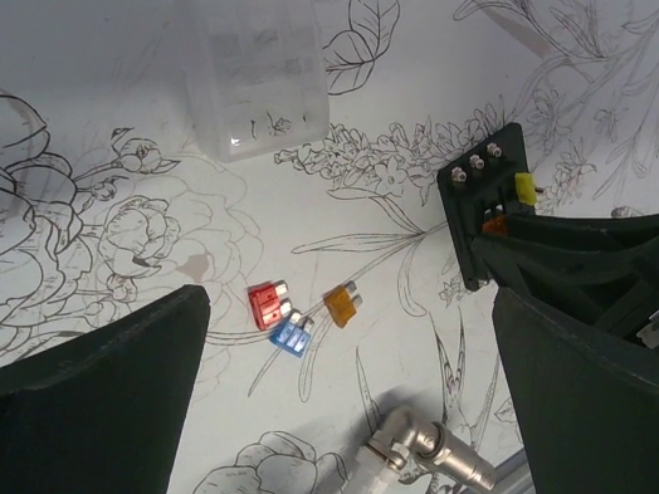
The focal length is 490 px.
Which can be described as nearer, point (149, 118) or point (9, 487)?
point (9, 487)

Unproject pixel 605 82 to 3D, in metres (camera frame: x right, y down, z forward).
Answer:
(0.197, -0.118, 0.337)

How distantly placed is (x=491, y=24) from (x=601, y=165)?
6.50 inches

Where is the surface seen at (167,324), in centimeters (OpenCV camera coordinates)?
(-3.9, 1.9, 12.2)

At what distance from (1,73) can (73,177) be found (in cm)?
3.8

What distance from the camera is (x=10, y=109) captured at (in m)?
0.16

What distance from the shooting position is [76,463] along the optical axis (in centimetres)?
8.4

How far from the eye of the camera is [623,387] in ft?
0.25

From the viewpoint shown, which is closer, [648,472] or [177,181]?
[648,472]

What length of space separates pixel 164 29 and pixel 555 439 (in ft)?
0.58

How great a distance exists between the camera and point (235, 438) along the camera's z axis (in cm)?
24.2

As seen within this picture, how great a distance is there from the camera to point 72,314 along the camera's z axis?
18.7cm

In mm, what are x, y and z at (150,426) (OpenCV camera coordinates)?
(-40, 40, 112)

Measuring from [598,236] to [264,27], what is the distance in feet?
0.57

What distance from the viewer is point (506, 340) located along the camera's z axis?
0.14 metres

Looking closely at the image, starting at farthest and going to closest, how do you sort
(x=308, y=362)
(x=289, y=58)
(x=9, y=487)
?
(x=308, y=362)
(x=289, y=58)
(x=9, y=487)

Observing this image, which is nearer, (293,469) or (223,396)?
(223,396)

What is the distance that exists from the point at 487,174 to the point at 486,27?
0.08 m

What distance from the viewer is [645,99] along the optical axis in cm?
37.3

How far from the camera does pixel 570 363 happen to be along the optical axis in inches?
3.77

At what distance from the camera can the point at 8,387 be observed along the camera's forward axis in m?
0.07

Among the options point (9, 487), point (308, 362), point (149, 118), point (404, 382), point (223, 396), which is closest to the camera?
point (9, 487)

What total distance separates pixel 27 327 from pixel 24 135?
68 mm
